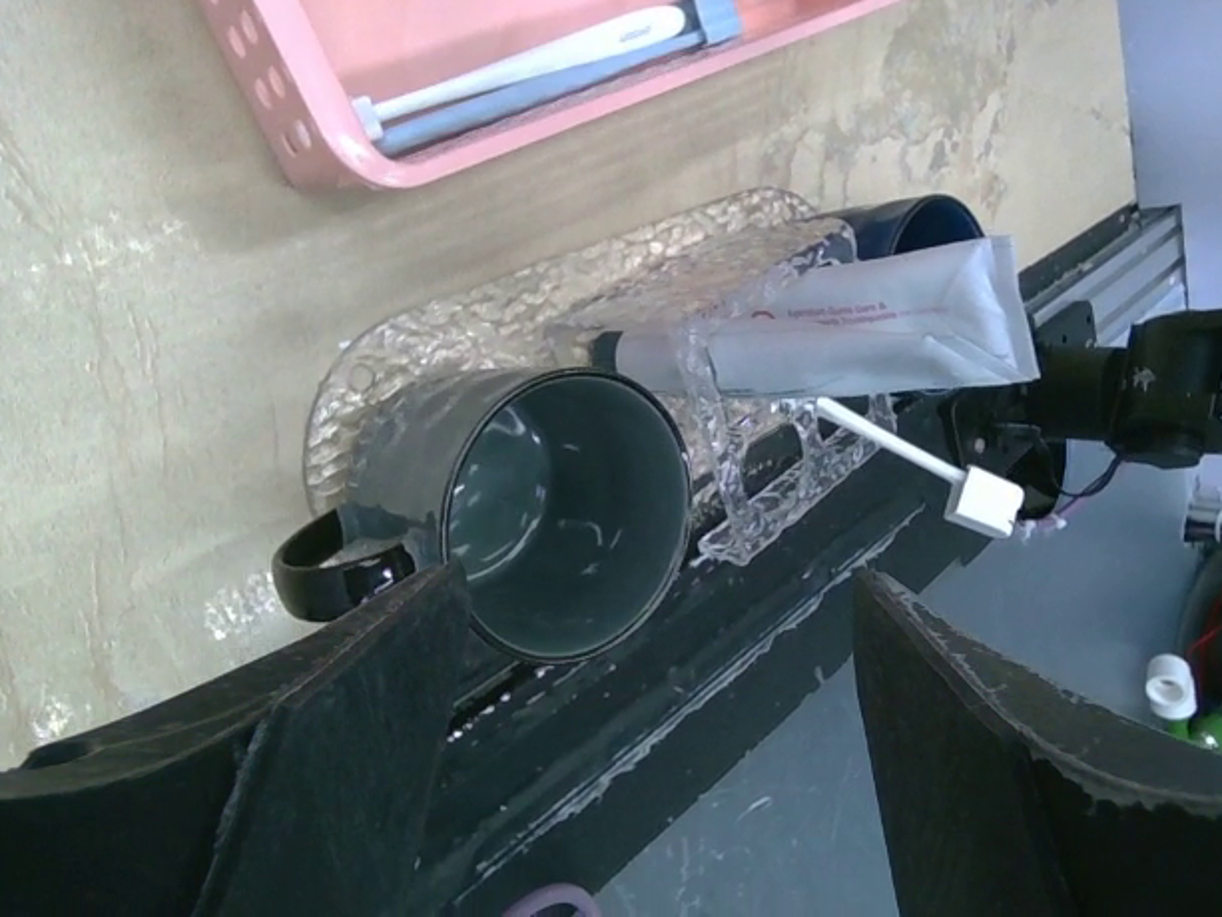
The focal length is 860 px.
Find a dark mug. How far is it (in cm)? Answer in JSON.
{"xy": [523, 473], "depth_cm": 32.8}
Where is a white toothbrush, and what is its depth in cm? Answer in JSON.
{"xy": [634, 30], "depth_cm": 35.7}
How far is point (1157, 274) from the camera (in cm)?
74.2
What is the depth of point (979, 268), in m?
0.27
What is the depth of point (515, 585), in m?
0.32
